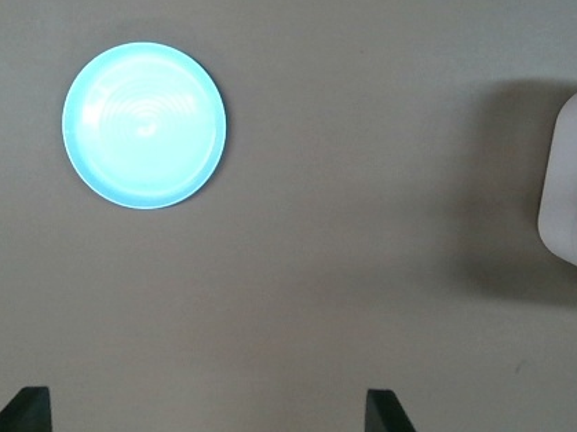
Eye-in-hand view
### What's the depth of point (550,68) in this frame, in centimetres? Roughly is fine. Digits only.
62

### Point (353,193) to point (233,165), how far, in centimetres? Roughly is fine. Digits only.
14

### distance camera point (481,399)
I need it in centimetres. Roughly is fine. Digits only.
67

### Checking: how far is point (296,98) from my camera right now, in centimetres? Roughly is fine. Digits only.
61

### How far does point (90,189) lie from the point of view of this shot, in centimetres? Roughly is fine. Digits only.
61

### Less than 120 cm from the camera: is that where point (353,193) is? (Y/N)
Y

